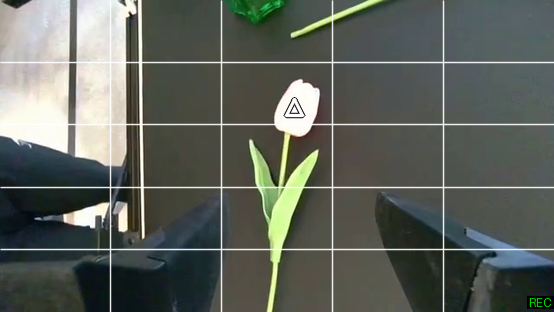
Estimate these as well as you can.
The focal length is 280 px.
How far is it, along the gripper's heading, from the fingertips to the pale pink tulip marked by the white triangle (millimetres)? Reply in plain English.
Roughly 137 millimetres ahead of the tips.
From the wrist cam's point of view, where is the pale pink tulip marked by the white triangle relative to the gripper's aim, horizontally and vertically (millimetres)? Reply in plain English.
Shift it 1 millimetre to the left and 11 millimetres up.
